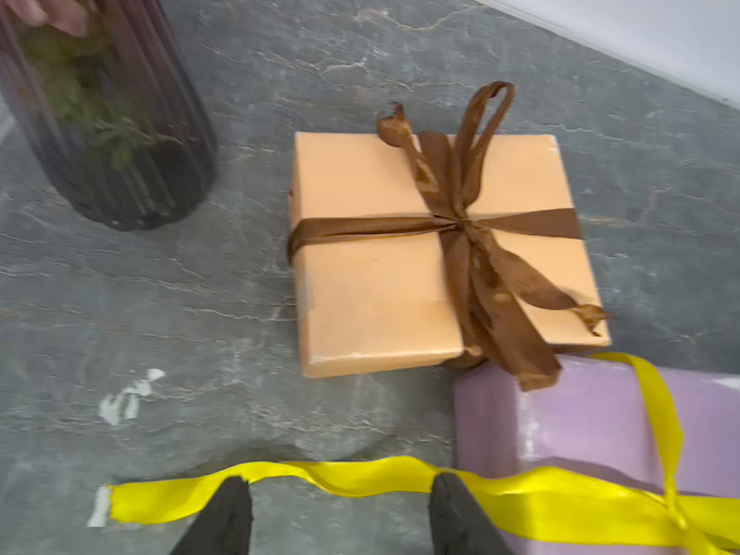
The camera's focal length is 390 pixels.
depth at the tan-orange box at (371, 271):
8.4 inches
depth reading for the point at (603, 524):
7.2 inches
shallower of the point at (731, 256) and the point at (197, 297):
The point at (197, 297)
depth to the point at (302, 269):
8.2 inches
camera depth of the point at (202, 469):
8.6 inches
